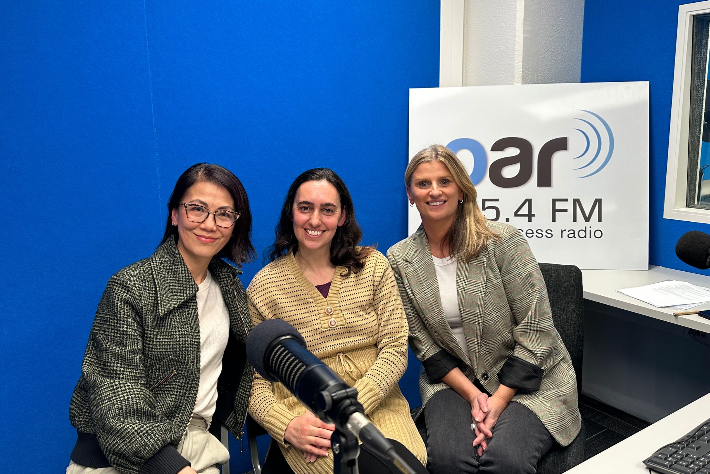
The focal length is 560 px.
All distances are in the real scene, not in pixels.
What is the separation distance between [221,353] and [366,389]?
18.6 inches

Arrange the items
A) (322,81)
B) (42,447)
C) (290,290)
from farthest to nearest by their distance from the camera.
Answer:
(322,81) → (42,447) → (290,290)

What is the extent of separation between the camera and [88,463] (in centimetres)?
153

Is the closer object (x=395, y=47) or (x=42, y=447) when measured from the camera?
(x=42, y=447)

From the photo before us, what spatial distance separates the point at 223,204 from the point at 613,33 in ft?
8.30

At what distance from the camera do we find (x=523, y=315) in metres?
2.04

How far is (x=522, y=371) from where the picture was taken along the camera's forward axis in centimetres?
199

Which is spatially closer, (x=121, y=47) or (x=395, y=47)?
(x=121, y=47)

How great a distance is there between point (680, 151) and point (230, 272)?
2411 millimetres

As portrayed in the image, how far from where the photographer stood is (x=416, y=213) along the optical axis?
119 inches

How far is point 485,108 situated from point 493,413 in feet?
5.57

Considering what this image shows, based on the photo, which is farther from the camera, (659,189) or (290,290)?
(659,189)

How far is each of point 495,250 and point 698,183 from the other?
5.11 ft

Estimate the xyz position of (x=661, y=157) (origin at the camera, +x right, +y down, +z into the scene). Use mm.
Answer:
(1620, -421, 2986)

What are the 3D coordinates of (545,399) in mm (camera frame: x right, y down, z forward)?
(665, 566, 1972)

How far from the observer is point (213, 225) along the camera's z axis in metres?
1.68

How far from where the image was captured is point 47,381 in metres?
2.22

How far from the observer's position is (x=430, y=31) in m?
3.09

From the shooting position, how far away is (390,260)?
85.8 inches

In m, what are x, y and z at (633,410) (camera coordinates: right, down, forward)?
(1.61, 1.00, 3.26)

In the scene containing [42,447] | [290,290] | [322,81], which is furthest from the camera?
[322,81]

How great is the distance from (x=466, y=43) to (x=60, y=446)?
2855mm

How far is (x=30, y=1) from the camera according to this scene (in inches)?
80.8
